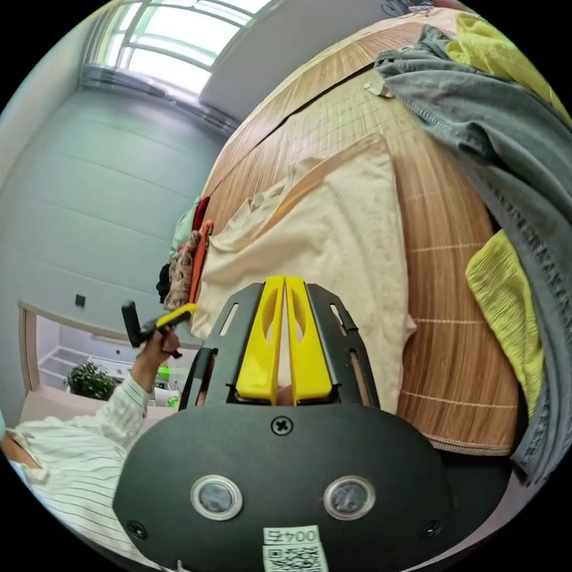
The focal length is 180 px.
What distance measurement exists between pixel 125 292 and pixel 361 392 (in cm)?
204.5

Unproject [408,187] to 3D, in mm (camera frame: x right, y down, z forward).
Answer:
(159, -128, 187)

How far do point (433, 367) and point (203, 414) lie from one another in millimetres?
189

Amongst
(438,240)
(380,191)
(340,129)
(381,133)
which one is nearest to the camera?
(438,240)

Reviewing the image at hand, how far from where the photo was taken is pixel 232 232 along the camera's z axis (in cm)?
54.8

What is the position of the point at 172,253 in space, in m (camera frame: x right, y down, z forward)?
(-0.760, -0.214, 1.085)

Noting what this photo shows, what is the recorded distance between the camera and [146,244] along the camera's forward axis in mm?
1509

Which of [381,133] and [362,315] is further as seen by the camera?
[381,133]

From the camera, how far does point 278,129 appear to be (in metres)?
0.554

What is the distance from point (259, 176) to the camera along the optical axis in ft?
1.755

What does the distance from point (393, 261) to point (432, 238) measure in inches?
2.32

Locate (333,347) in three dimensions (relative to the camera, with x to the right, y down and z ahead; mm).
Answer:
(20, 26, 73)

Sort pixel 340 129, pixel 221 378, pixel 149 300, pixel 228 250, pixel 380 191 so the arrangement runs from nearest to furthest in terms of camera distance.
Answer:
pixel 221 378, pixel 380 191, pixel 340 129, pixel 228 250, pixel 149 300

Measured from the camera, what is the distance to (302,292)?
10.6 centimetres

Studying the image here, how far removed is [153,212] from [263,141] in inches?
62.81

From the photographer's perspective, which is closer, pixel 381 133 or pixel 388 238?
pixel 388 238

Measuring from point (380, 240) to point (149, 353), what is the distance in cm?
54.6

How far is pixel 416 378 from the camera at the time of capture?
0.455 ft

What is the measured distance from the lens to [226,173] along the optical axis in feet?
2.918

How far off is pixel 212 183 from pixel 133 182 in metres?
1.189

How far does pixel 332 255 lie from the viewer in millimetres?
245

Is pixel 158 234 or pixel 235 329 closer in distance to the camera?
pixel 235 329

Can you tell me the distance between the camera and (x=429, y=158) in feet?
0.538
